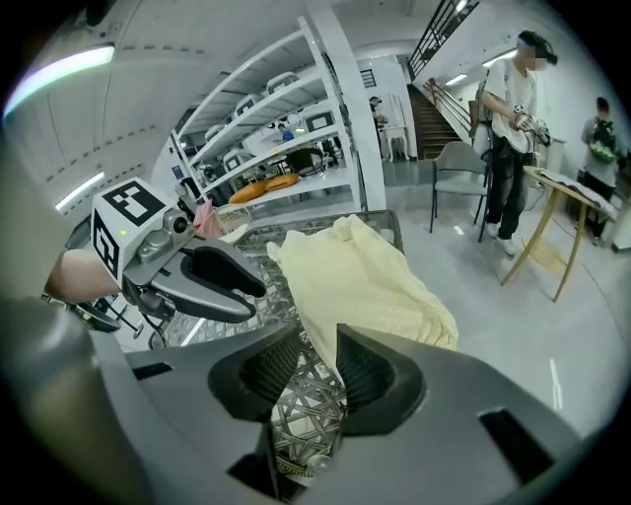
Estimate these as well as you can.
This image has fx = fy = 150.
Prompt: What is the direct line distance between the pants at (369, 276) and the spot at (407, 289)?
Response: My estimate is 0.066 metres.

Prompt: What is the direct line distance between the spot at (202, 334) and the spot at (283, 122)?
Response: My estimate is 2.226 metres.

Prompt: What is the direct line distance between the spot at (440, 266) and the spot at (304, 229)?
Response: My estimate is 1.080 metres.

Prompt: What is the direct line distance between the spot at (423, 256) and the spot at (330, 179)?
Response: My estimate is 1.068 metres.

